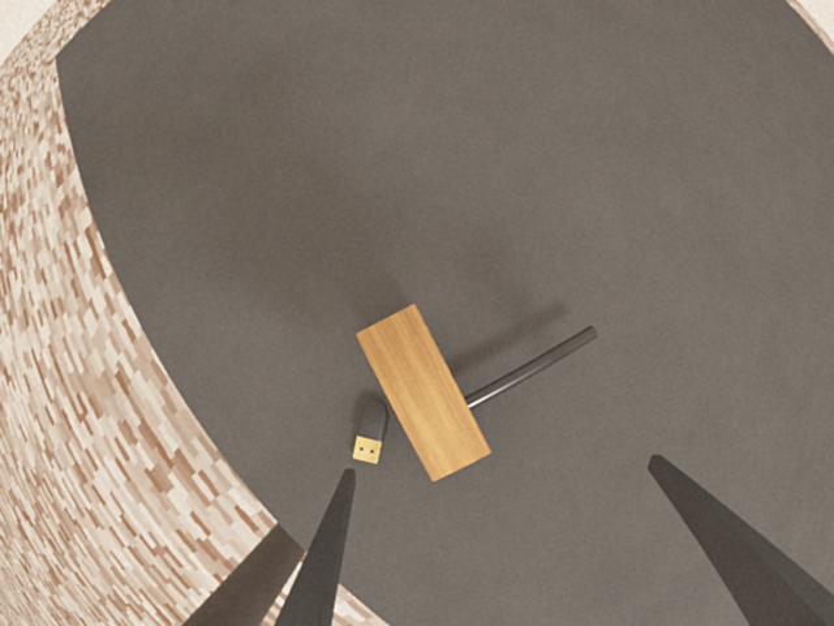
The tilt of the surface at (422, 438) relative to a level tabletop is 0 deg.
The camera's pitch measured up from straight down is 6 deg.
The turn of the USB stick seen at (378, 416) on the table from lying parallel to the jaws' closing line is 80 deg.
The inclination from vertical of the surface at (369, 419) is 88 deg.
